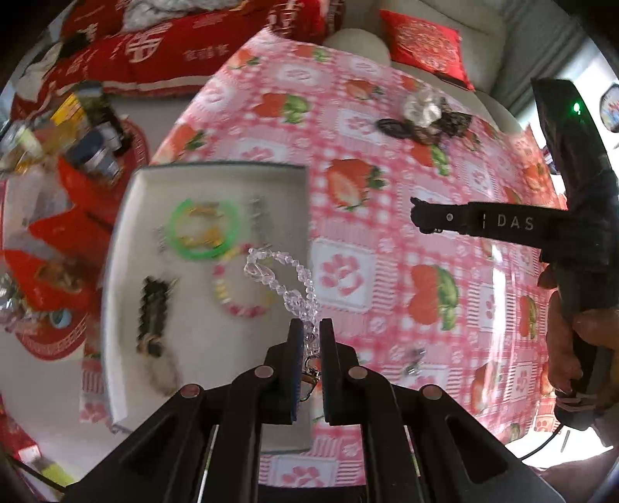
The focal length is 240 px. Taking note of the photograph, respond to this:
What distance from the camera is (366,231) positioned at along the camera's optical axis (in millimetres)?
277

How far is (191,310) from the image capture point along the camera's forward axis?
0.703ft

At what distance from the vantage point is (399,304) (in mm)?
260

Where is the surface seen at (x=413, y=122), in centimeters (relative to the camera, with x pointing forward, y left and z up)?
(32.9, -17.3, 24.1)

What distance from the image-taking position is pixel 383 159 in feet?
1.032

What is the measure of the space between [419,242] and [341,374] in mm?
257

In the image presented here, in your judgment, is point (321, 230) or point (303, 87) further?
point (303, 87)

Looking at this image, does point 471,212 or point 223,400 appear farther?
point 471,212

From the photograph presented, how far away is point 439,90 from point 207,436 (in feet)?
2.380

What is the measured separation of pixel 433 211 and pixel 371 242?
0.108 meters

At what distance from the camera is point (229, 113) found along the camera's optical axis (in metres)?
0.295

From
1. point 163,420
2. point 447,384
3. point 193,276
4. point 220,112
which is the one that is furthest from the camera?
point 220,112

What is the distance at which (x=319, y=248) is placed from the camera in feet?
0.856

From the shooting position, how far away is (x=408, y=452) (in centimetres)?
4.1

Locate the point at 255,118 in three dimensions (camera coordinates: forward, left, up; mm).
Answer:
(298, 84, 215)

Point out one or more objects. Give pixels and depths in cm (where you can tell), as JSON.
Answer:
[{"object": "dark beaded strand", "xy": [153, 306]}, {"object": "white tray", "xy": [127, 240], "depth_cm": 21.2}, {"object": "green bangle", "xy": [204, 226]}, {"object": "clear bead bracelet", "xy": [280, 279]}, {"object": "strawberry-print cloth", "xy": [386, 232], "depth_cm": 28.2}]

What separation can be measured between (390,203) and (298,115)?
192 millimetres

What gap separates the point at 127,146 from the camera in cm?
45.1
